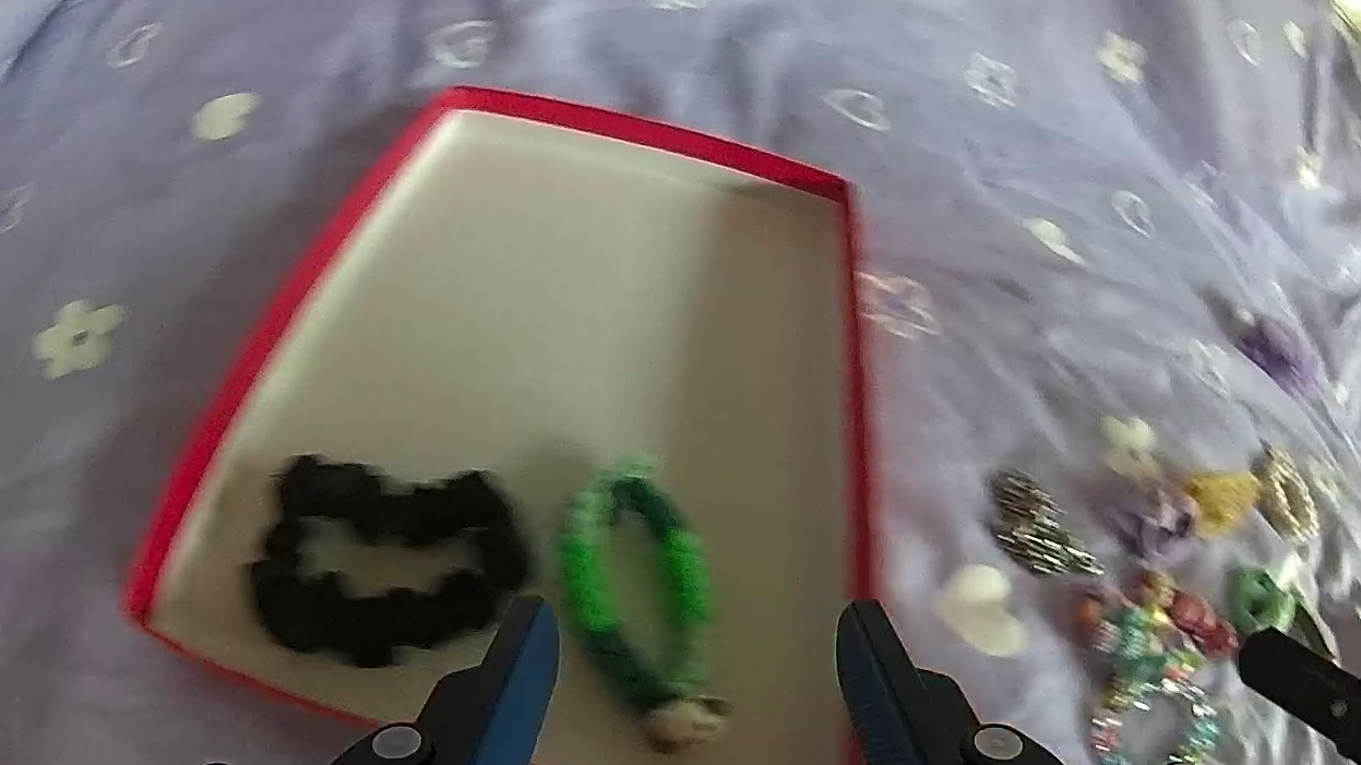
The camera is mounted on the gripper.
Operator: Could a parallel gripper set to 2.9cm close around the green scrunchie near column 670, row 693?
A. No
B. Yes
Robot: A
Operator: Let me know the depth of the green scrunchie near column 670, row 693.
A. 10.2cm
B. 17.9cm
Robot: B
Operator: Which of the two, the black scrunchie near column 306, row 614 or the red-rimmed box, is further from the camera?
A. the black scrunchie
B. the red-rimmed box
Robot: B
